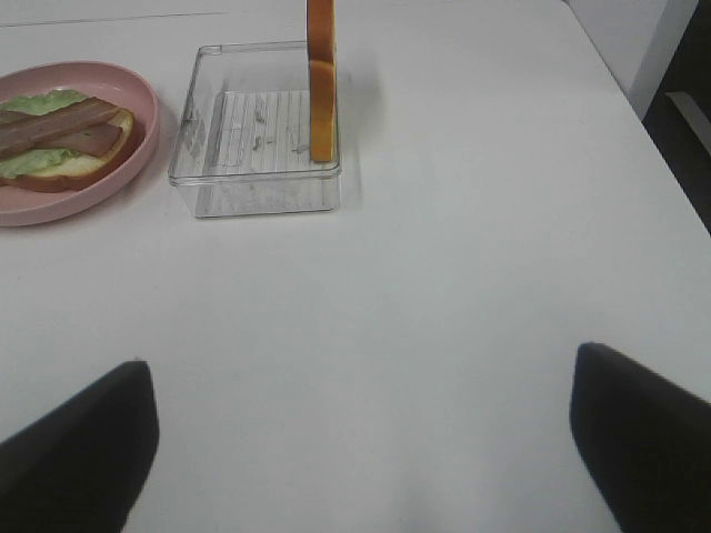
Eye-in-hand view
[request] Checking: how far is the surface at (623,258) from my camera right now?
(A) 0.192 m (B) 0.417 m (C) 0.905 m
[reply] B
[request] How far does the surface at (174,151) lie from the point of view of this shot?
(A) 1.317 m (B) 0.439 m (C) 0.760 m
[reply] B
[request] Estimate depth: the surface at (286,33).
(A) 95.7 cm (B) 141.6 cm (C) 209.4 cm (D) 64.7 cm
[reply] D
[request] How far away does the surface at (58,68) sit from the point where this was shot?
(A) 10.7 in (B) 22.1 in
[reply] B
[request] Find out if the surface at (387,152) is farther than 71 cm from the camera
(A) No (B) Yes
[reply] A
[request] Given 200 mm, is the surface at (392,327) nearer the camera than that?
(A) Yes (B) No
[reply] B
